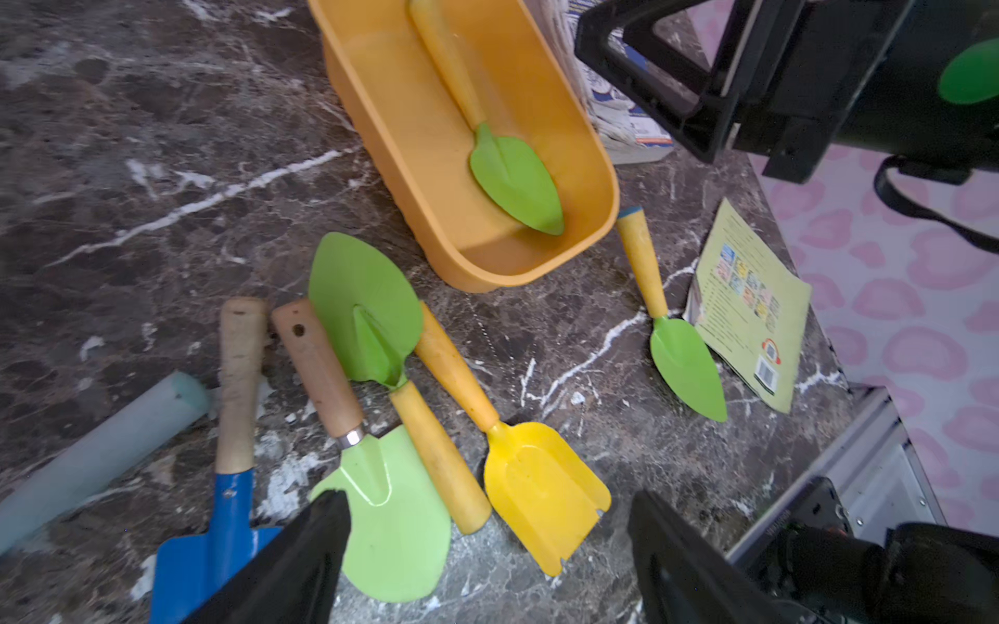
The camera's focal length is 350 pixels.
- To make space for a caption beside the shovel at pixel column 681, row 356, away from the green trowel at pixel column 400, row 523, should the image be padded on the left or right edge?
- right
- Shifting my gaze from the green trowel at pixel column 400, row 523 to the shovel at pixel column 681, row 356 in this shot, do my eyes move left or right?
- right
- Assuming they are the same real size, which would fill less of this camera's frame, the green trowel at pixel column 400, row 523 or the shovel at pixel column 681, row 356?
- the shovel
